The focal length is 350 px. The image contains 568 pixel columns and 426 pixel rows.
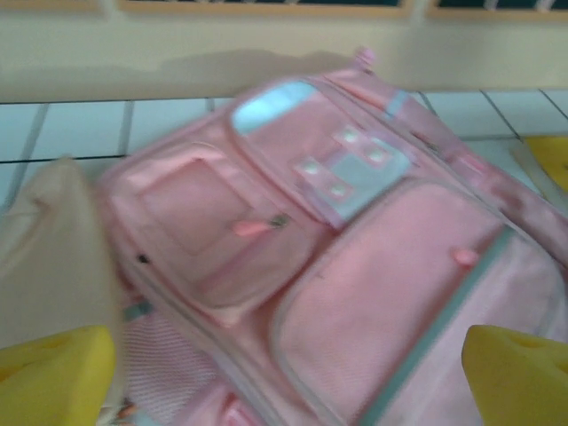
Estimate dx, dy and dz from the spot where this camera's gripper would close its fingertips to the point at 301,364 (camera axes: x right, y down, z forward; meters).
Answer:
(0.011, 0.063, 0.133)

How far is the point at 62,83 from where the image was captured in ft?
1.39

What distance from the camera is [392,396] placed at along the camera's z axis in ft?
0.72

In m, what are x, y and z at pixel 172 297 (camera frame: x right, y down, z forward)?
(-0.078, 0.059, 0.250)

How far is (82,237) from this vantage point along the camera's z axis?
0.792ft

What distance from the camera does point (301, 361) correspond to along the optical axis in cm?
22.8

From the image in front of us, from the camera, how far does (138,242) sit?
268mm

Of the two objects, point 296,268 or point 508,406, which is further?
point 296,268

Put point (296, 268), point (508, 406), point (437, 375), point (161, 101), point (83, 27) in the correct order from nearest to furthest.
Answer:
point (508, 406), point (437, 375), point (296, 268), point (83, 27), point (161, 101)

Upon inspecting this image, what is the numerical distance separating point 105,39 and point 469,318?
0.45 m

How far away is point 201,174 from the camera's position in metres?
0.32

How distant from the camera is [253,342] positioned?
0.23m

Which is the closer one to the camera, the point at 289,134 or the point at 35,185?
the point at 35,185

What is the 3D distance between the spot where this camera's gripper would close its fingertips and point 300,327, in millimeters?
153

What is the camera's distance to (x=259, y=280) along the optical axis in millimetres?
263

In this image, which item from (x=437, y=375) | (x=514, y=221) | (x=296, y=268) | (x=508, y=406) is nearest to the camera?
(x=508, y=406)

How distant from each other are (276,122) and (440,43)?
265mm

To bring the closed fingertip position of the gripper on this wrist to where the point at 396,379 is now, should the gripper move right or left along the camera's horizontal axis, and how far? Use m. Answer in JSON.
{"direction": "right", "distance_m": 0.072}

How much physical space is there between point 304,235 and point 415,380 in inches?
5.12

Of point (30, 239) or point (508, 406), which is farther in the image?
point (30, 239)

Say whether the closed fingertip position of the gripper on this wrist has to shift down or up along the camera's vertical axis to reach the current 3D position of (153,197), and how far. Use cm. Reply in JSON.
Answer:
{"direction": "up", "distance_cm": 4.9}

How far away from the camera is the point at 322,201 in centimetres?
31.0

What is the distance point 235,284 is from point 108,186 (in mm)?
133

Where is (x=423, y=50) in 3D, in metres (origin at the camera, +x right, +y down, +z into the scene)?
(0.185, -0.215, 0.455)

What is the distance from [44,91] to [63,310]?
1.072 ft

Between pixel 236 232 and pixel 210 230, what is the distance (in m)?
0.02

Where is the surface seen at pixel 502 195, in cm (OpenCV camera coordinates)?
(21.5, -1.9, 33.9)
